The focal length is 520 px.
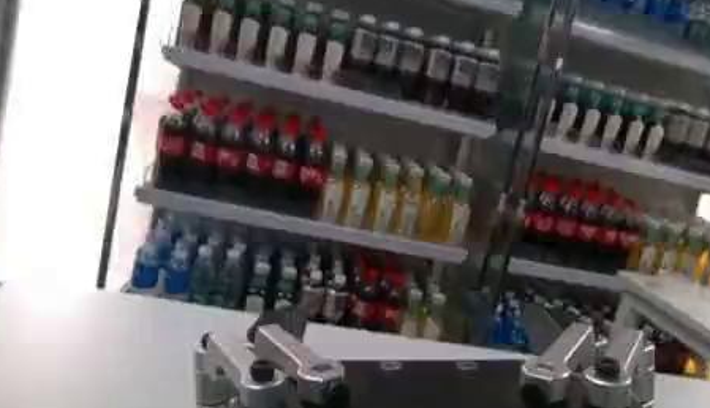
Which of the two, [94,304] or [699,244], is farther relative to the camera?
[699,244]

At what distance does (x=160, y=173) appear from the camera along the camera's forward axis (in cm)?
135.3

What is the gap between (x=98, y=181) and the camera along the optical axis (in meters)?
1.914

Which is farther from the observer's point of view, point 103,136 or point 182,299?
point 103,136

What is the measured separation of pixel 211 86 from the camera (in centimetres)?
160.5

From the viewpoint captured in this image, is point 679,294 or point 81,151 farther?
point 81,151

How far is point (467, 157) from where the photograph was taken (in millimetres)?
1752

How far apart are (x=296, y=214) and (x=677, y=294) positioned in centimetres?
96.4

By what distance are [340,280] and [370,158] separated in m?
0.339

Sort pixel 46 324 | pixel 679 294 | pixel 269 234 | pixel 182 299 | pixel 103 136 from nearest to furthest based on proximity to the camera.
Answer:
pixel 46 324
pixel 679 294
pixel 182 299
pixel 269 234
pixel 103 136

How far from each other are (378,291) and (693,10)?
1.258 m

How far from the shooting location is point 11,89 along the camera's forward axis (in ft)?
6.010

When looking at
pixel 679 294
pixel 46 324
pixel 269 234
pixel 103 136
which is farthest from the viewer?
pixel 103 136

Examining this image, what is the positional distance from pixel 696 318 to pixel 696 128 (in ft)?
2.307

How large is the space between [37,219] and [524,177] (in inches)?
66.24

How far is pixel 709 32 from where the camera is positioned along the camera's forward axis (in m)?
1.489

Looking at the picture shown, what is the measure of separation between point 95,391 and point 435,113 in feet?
3.659

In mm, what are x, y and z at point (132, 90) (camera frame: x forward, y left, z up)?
(1192, 498, 255)

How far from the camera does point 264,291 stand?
1.414m

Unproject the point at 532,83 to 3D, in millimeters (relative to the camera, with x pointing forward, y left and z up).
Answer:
(1264, -442, 301)

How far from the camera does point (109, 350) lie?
51.1 centimetres

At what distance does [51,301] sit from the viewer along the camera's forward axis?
581mm

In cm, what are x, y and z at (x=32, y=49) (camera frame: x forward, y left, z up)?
(181.6, 109.3, 52.6)
